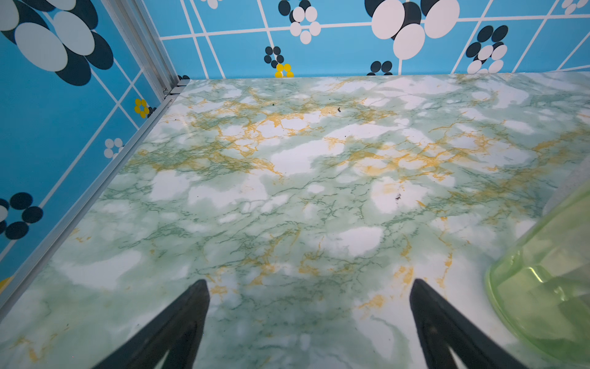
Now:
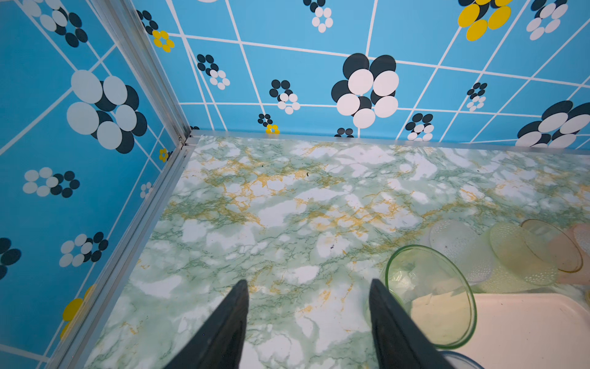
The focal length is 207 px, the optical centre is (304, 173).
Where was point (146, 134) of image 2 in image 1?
[112, 70]
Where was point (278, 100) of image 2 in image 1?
[291, 20]
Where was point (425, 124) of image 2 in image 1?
[495, 45]
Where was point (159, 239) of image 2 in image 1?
[114, 198]
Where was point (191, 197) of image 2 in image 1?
[171, 144]
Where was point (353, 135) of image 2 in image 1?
[392, 71]
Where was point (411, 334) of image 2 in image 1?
on the gripper
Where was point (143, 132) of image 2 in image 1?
[106, 65]
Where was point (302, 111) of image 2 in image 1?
[324, 37]
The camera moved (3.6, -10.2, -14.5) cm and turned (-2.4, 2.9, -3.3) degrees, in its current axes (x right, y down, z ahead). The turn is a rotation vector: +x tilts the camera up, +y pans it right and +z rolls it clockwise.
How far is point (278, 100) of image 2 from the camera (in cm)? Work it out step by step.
Match in image 1: (291, 20)
Lens distortion: small, but non-square pixels can throw off triangulation
Depth by eye: about 48.9 cm
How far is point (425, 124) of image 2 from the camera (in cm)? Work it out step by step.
Match in image 1: (495, 45)
Lens distortion: small, but non-square pixels can throw off triangulation
Depth by eye: about 53.8 cm
